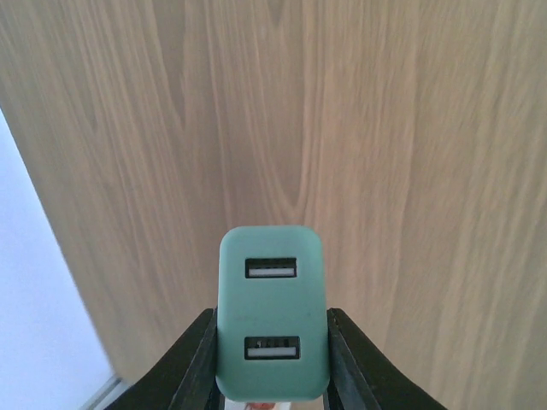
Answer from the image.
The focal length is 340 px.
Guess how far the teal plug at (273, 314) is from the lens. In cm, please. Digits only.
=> 8.3
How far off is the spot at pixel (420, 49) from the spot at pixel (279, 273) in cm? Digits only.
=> 11.7
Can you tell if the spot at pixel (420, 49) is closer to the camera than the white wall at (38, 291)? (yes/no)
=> Yes.
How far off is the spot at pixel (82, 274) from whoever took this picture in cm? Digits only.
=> 37.2
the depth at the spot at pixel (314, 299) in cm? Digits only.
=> 8.4
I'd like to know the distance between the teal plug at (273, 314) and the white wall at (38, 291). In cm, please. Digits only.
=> 39.1
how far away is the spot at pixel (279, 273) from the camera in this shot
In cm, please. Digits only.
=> 8.7
